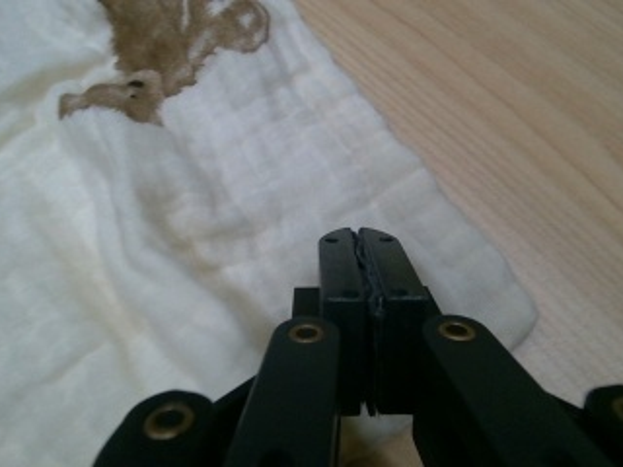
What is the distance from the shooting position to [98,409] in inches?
3.40

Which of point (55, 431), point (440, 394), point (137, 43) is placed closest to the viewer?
point (440, 394)

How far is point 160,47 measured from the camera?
134mm

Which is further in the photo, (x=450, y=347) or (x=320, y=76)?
(x=320, y=76)

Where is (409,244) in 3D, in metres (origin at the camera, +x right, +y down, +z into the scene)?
(0.023, 0.002, 0.097)

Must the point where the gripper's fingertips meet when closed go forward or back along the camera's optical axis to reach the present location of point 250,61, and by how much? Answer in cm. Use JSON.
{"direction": "forward", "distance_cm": 1.9}

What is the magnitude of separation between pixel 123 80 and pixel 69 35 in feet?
0.103

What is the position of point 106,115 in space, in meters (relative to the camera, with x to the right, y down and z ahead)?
(-0.058, -0.033, 0.119)

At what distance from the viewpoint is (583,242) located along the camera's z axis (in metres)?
0.117

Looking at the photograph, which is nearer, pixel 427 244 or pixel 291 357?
pixel 291 357

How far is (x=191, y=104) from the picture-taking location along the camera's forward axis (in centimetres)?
12.3

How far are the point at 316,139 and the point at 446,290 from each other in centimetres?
5.2

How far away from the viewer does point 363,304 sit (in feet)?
0.239

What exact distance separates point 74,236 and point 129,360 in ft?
0.112

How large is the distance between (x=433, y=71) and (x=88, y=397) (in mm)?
135

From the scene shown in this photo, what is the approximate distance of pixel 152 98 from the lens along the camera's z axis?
12.4cm

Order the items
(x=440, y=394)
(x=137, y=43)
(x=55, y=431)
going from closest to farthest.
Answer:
1. (x=440, y=394)
2. (x=55, y=431)
3. (x=137, y=43)

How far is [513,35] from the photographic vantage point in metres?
0.146

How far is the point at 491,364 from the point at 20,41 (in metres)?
0.166

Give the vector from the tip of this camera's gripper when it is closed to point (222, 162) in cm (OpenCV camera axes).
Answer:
(-3.4, -2.5, 0.1)

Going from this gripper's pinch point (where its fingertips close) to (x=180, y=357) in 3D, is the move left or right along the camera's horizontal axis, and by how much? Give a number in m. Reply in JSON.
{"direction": "left", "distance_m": 0.038}

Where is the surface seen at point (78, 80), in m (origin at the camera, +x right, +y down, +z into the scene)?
(-0.070, -0.046, 0.129)

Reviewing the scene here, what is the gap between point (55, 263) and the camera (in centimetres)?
9.9

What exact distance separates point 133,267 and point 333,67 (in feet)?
0.300

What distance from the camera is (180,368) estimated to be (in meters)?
0.088

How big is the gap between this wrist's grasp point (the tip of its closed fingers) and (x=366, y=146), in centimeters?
3.7

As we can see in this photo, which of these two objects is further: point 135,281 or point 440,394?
point 135,281
